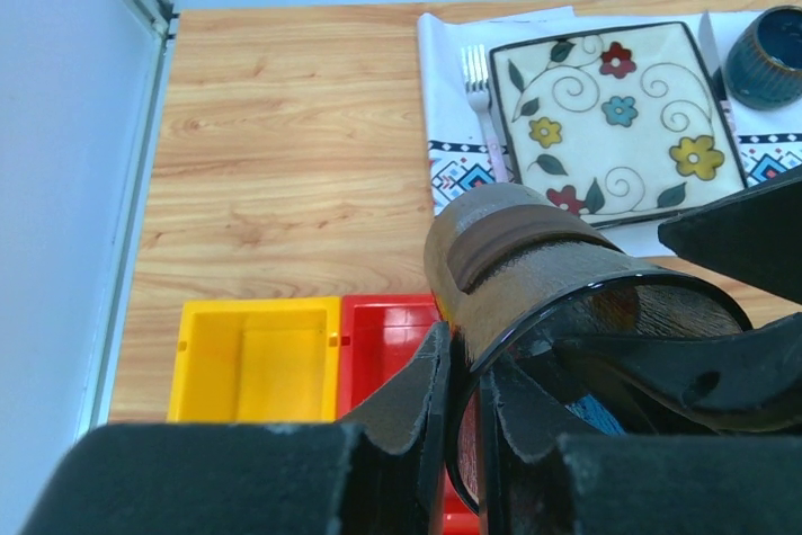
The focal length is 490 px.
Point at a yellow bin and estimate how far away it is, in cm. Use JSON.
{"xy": [258, 346], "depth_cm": 43.1}
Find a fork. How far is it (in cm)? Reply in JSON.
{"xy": [474, 53], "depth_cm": 49.4}
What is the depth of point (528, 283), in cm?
11.8
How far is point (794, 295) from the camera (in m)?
0.154
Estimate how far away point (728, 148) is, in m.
0.460
